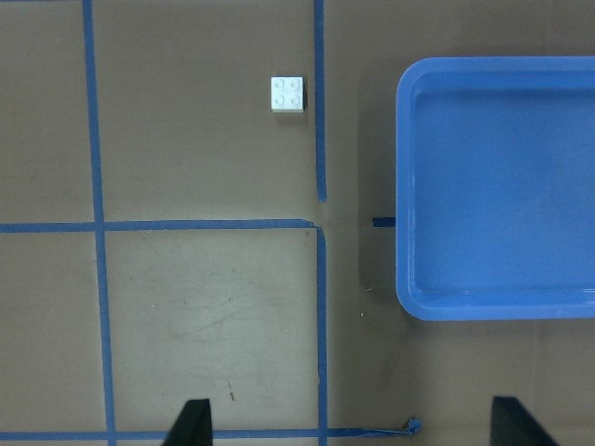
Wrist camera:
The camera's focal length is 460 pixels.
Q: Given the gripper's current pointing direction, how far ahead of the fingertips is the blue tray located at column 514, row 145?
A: 13.6in.
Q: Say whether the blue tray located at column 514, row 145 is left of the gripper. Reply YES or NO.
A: NO.
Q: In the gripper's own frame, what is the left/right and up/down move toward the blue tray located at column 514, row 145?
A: Right by 7.7in, up by 4.7in.
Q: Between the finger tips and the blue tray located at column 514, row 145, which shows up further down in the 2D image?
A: The finger tips.
